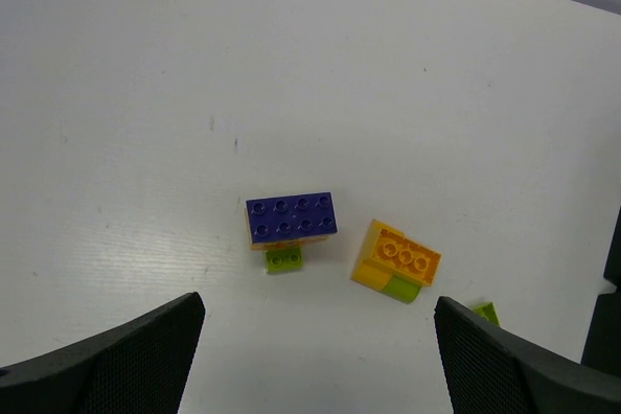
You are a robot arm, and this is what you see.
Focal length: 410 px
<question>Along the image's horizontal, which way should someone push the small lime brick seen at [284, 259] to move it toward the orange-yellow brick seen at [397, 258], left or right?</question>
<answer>right</answer>
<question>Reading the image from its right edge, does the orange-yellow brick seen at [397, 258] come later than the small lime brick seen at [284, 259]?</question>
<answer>no</answer>
